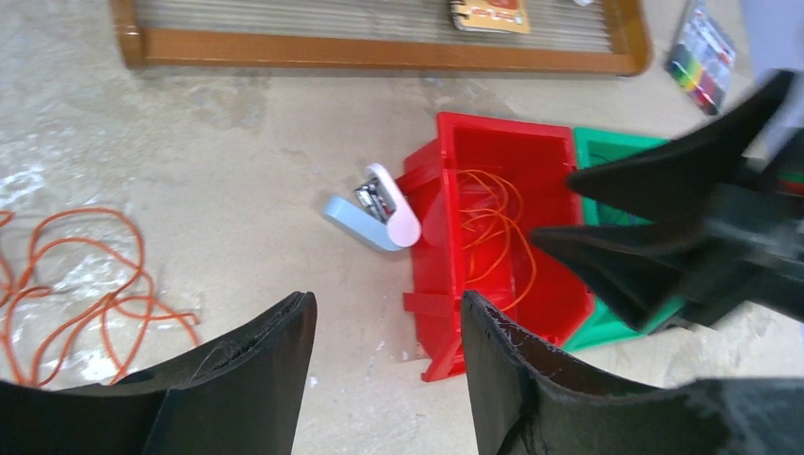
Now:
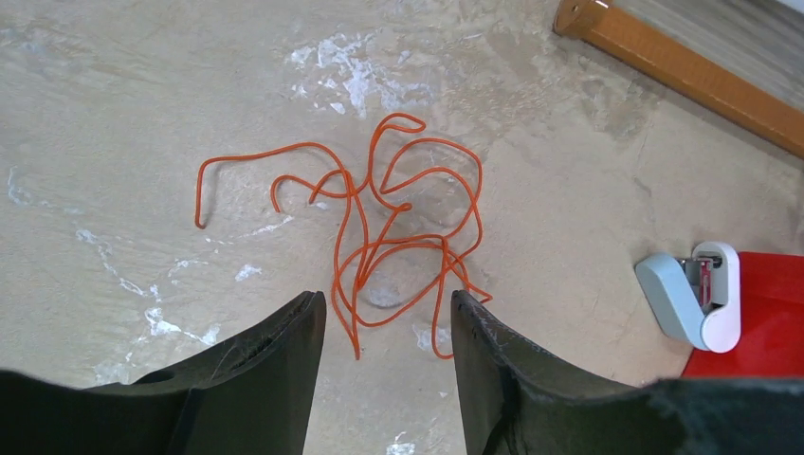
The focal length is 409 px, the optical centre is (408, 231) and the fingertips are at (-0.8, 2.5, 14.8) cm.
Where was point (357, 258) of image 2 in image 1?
[48, 352]
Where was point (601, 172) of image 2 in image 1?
[250, 160]
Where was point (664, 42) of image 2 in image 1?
[224, 38]
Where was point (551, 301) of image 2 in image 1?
[266, 282]
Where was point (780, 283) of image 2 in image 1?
[431, 166]
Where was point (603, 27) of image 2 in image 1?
[156, 50]
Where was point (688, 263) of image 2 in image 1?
[361, 190]
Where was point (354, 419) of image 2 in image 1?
out of view
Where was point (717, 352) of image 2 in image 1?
[410, 245]
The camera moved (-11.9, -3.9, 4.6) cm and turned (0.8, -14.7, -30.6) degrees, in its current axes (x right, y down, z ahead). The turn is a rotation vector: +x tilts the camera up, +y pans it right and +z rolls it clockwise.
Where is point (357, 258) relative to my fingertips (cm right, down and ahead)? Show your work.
Same point in image 1: (48, 352)
Lens distortion: small
Without the rotation = (48, 352) rotated by (-0.8, 14.7, 30.6) degrees = (189, 195)
Shift in x = 189 - 357 = -168 px
Pixels from centre = 189 - 408 = -219 px
Depth = (focal length * move right - pixels from centre * move ahead) / shift = (409 * (-11.9) - (-219) * 4.6) / (-168) = (-4867.1 - (-1007.4)) / (-168) = -3859.7 / (-168) = 23.0 cm
Right of the camera = (x - centre x) * depth / focal length = (357 - 408) * 23.0 / 409 = -2.9 cm
Down from the camera = (y - centre y) * depth / focal length = (258 - 231) * 23.0 / 409 = 1.5 cm
Offset = (right, down, depth) - fingertips = (-2.9, 1.5, 23.0) - (-0.8, 2.5, 14.8) = (-2.1, -1.0, 8.2) cm
If I closed now, would that point be between the fingertips? no
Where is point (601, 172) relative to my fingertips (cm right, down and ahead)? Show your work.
Same point in image 1: (250, 160)
Lens distortion: small
Without the rotation = (250, 160) rotated by (-0.8, 14.7, 30.6) degrees = (410, 129)
Shift in x = 410 - 601 = -191 px
Pixels from centre = 410 - 408 = 2 px
Depth = (focal length * move right - pixels from centre * move ahead) / shift = (409 * (-11.9) - 2 * 4.6) / (-191) = (-4867.1 - 9.2) / (-191) = -4876.3 / (-191) = 25.5 cm
Right of the camera: about 12.2 cm
Down from the camera: about -3.7 cm
Offset = (right, down, depth) - fingertips = (12.2, -3.7, 25.5) - (-0.8, 2.5, 14.8) = (13.0, -6.2, 10.7) cm
If I closed now, would that point be between the fingertips? no
